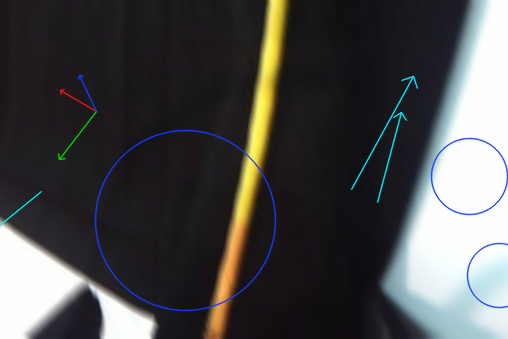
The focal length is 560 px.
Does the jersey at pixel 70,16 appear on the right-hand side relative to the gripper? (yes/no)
no

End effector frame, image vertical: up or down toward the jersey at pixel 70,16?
up

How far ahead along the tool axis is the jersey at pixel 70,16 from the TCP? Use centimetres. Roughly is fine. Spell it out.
nine centimetres

